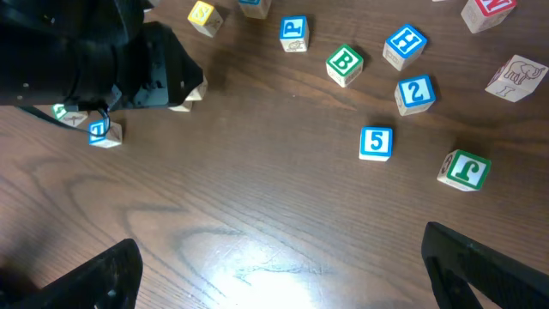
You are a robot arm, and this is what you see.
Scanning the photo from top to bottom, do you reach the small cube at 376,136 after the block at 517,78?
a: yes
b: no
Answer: a
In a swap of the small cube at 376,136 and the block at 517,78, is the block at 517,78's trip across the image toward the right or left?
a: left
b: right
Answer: a
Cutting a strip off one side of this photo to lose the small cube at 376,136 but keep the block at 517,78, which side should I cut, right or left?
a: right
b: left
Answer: b
